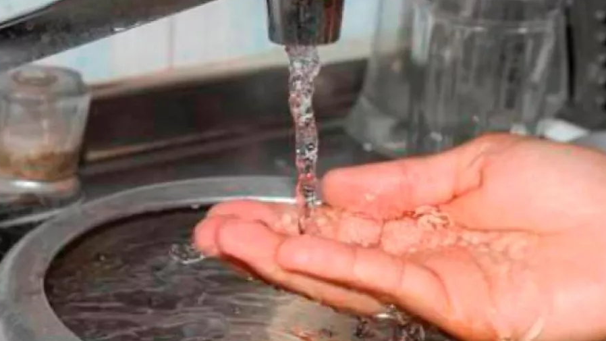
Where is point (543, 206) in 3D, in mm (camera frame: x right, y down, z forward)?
(99, 15, 539)

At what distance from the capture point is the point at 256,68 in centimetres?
83

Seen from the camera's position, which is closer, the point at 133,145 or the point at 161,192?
the point at 161,192

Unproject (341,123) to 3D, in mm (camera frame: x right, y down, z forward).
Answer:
(26, -32, 882)

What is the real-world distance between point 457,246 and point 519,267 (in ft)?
0.12

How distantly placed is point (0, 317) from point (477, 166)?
0.72ft

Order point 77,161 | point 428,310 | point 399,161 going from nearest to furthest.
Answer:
point 428,310, point 399,161, point 77,161

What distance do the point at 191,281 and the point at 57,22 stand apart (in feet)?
0.39

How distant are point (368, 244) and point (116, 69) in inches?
11.6

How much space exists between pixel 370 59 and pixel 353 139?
6cm

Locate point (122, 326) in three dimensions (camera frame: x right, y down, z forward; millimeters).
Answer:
(-68, 59, 488)

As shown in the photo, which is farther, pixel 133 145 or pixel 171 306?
pixel 133 145

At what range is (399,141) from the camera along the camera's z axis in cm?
85

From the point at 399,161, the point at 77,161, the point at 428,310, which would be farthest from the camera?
the point at 77,161

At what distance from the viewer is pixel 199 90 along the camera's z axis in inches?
31.8

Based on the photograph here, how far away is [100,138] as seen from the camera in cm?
78

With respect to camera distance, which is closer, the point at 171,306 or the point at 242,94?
the point at 171,306

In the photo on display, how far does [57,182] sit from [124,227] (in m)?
0.16

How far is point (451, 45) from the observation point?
825 mm

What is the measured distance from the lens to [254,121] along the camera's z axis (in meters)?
0.85

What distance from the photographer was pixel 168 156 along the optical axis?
0.80 metres

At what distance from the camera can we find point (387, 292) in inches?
18.8

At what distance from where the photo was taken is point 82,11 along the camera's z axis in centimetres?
53
